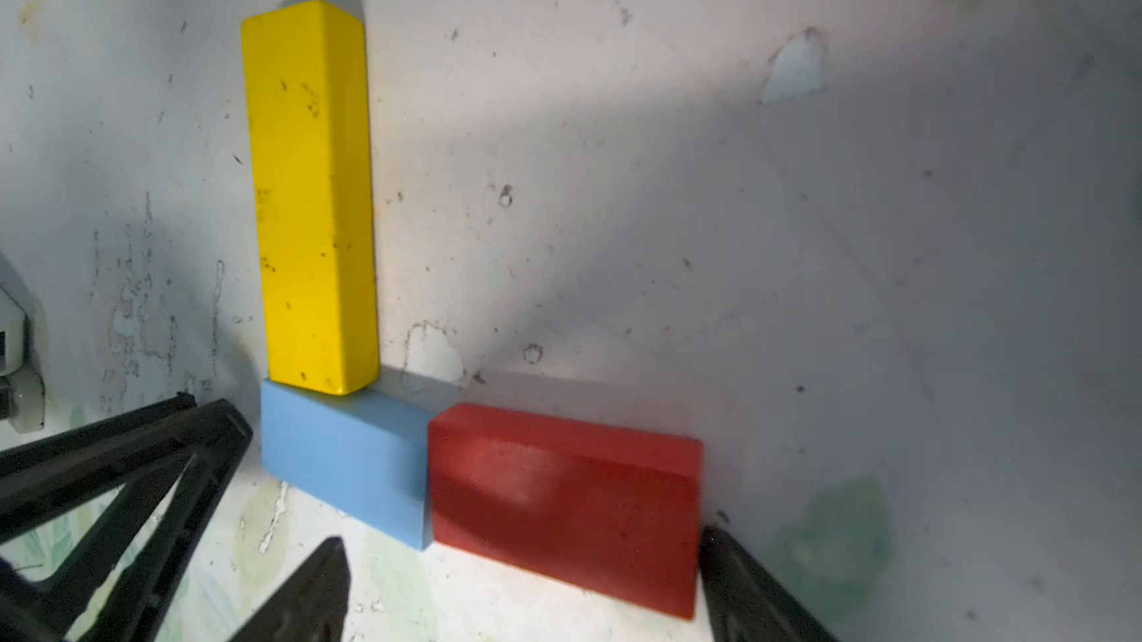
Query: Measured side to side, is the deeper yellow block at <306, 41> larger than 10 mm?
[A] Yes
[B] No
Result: [A] Yes
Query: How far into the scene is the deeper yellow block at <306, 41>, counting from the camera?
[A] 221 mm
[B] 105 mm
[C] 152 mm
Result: [B] 105 mm
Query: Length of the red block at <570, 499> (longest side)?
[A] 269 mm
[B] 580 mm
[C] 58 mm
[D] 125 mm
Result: [C] 58 mm
